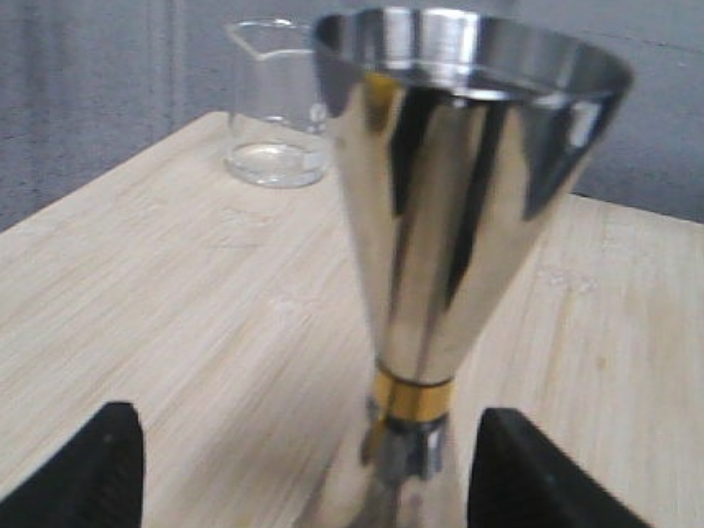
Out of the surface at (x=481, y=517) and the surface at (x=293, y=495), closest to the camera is the surface at (x=481, y=517).
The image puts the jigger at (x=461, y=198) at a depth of 11.2 cm.
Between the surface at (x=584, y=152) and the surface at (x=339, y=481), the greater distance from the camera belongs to the surface at (x=339, y=481).
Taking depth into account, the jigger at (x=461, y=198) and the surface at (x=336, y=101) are 2.2 cm apart.
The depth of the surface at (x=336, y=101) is 11.4 cm.
